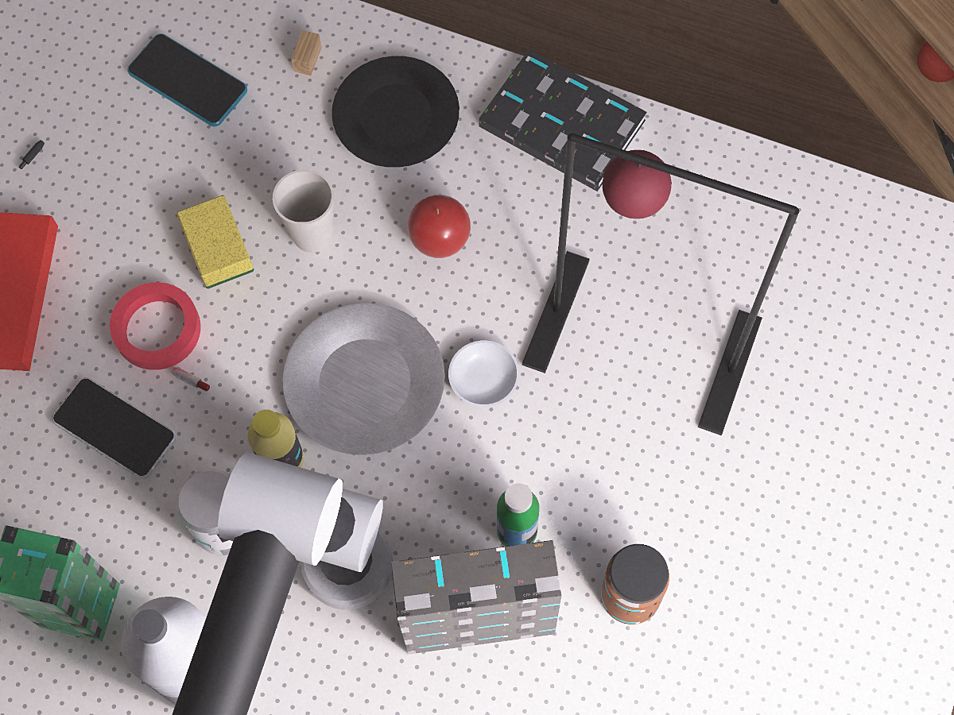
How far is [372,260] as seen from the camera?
1.906 metres

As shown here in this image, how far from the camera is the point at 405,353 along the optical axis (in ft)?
6.082

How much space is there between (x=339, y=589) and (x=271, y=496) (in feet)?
1.471

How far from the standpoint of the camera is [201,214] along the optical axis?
1891 millimetres

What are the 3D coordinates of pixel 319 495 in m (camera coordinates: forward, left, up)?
(1.298, 0.134, -0.118)

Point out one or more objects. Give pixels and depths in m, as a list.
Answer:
- plug (190,379): 1.839 m
- box (477,597): 1.542 m

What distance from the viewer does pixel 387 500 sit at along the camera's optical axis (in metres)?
1.793

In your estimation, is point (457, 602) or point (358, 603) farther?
point (358, 603)

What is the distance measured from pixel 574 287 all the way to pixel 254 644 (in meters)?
0.742

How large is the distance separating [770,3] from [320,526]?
184.3cm

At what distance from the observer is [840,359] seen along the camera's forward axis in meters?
1.849

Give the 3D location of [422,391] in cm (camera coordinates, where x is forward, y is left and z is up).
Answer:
(183.1, 6.6, -4.1)

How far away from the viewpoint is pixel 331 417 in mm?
1825

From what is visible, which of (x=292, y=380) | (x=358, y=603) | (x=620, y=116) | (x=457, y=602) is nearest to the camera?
(x=457, y=602)

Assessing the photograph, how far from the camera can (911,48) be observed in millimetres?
2605

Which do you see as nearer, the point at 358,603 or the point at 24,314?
the point at 358,603

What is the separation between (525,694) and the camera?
1.710m

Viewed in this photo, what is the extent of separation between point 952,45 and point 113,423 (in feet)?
4.814
